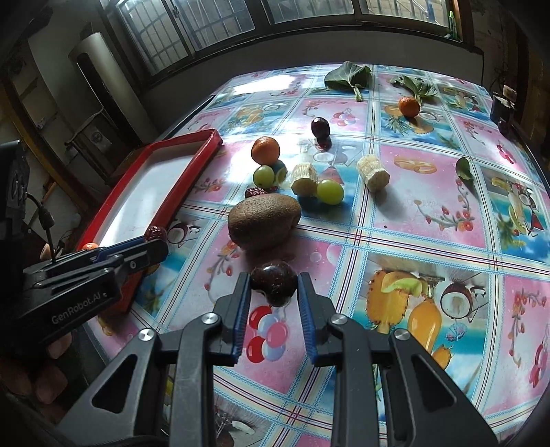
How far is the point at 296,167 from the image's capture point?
0.204m

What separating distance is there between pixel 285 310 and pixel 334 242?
6.9 centimetres

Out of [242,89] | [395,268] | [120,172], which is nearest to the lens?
[395,268]

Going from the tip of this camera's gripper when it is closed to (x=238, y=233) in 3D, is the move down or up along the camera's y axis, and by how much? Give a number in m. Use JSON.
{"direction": "up", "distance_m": 0.031}

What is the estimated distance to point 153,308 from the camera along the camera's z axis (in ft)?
0.598

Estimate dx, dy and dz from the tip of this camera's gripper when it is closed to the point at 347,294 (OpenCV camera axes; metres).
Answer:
(0.055, 0.014, 0.016)

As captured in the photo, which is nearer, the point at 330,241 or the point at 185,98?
the point at 330,241

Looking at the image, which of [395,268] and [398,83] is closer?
[395,268]

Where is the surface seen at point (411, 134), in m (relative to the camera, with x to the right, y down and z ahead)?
(0.190, -0.127, 0.224)

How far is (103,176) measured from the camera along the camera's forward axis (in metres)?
1.245

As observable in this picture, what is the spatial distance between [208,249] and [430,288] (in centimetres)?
20.6

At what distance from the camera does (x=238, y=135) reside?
1.082 ft

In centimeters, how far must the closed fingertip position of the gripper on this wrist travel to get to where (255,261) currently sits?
5.8

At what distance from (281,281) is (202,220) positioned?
0.500 ft

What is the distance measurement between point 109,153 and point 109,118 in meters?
0.321

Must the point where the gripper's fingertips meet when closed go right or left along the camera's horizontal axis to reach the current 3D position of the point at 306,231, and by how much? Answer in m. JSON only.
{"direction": "right", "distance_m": 0.029}

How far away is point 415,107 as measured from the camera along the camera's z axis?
0.226m

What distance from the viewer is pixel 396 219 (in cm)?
16.7

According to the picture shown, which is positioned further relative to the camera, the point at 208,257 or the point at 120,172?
the point at 120,172

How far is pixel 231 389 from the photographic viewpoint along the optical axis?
0.120 m

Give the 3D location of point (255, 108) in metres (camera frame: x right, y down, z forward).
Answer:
(-0.035, -0.243, 0.387)

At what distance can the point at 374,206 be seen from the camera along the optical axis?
0.181 meters

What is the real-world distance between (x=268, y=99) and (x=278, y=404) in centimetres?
49.5

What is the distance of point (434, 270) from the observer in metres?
0.130

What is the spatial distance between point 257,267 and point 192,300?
3.81 inches

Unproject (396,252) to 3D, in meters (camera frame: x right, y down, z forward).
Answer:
(0.101, 0.021, 0.150)

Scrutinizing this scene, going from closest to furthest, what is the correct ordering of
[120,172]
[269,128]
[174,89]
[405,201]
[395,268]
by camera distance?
[395,268] < [405,201] < [269,128] < [120,172] < [174,89]
